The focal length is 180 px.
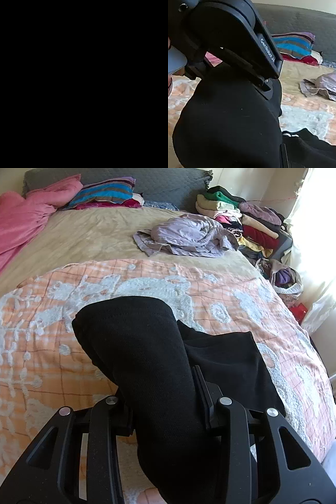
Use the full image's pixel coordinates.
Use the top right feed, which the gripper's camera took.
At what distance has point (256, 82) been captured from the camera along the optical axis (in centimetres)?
14.9

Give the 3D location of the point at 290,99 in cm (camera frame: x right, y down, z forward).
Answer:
(13.2, 5.3, 59.7)

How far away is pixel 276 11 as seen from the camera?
2.071 metres

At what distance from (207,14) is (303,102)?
0.542 meters

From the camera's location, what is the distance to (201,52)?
13.5 cm

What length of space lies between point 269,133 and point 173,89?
52.1cm

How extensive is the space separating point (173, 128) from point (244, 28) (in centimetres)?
31.5

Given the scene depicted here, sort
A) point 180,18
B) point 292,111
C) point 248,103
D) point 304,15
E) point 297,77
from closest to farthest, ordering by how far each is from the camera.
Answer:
point 180,18 → point 248,103 → point 292,111 → point 297,77 → point 304,15

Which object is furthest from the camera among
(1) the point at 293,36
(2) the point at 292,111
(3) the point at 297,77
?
(1) the point at 293,36

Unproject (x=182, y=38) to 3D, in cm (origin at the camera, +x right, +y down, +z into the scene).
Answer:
(-5.0, -3.3, 11.8)

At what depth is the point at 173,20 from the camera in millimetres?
103

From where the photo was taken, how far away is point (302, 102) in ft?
1.915

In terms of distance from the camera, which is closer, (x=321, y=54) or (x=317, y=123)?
(x=317, y=123)

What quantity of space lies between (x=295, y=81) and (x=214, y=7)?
33.24 inches

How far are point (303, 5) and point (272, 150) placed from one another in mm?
2340

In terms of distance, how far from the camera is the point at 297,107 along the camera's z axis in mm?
540

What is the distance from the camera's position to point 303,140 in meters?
0.333

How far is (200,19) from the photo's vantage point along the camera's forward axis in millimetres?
104

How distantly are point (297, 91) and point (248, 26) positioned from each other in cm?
68.0

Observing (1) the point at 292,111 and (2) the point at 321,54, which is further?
(2) the point at 321,54

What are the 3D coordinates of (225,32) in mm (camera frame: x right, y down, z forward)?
(-17, -33, 109)

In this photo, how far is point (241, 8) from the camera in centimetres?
9.9
